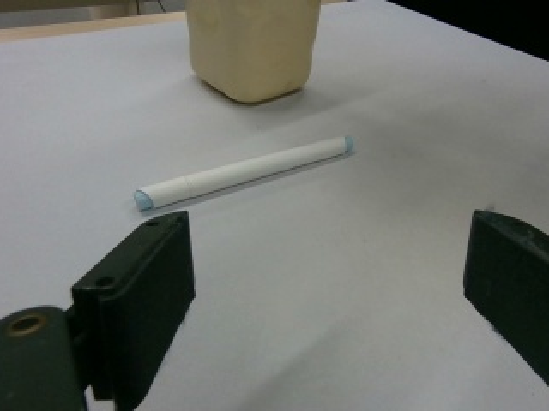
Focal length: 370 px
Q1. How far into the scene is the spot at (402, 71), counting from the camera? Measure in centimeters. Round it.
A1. 39

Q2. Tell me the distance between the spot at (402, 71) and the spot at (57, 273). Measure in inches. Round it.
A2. 14

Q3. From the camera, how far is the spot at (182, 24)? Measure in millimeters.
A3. 430

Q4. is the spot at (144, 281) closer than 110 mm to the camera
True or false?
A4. true

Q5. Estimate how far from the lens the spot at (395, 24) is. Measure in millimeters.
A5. 517

